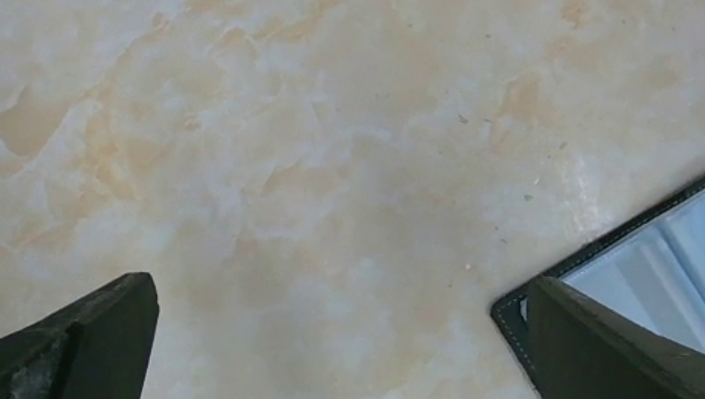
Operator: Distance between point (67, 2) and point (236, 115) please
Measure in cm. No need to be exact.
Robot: I get 10 cm.
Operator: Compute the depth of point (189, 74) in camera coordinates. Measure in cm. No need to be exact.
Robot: Depth: 30 cm.
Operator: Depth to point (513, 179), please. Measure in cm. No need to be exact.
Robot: It's about 30 cm away.
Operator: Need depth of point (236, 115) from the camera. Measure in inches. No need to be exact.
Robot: Its depth is about 12 in.
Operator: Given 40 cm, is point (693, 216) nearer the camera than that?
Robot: Yes
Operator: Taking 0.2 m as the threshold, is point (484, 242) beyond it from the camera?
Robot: Yes
